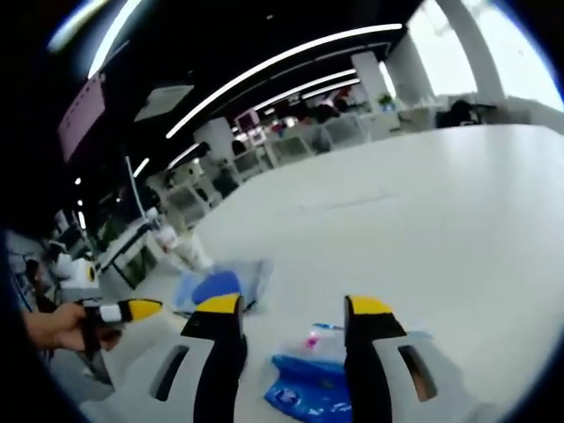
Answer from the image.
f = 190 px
**Question:** Quick one: depth of the point at x=307, y=167 (m)? A rough figure will do.
**Answer:** 0.81 m

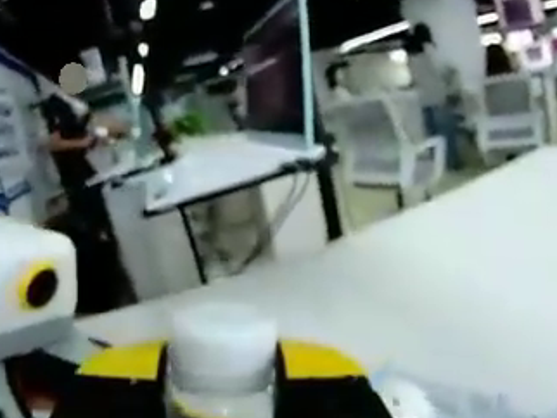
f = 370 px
**Question:** Quick one: depth of the point at x=23, y=126 (m)? A rough figure will do.
**Answer:** 3.58 m

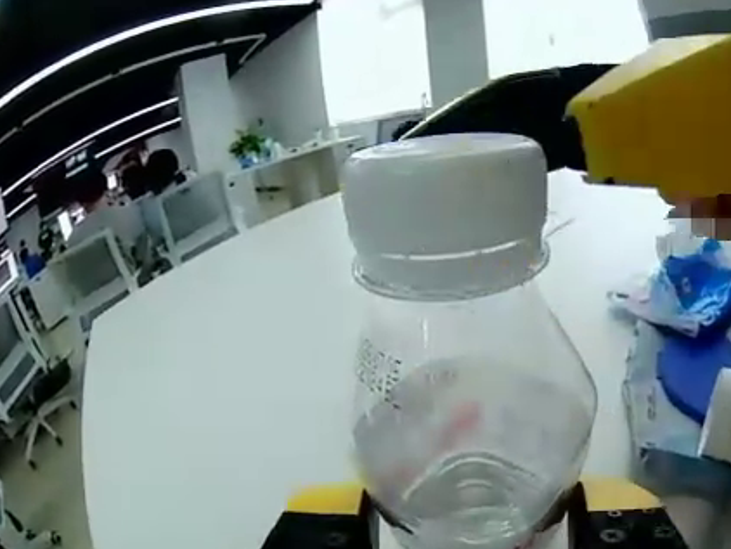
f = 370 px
**Question:** Quick one: depth of the white table seen at x=186, y=402 (m)? A rough figure will do.
**Answer:** 0.31 m

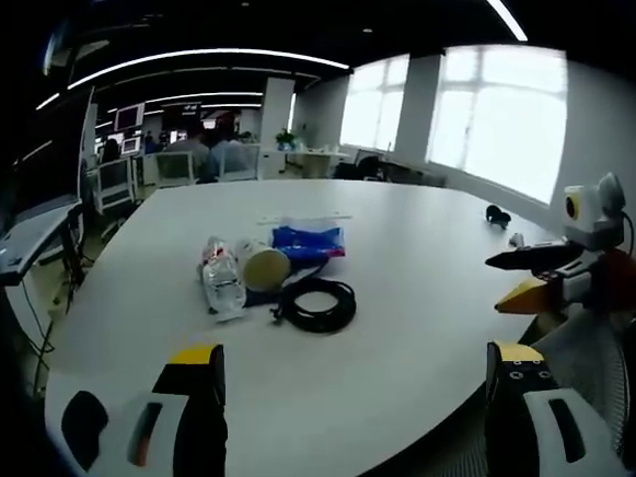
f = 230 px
**Question:** Quick one: depth of the paper cup seen at x=266, y=266 (m)? A rough figure will do.
**Answer:** 0.32 m

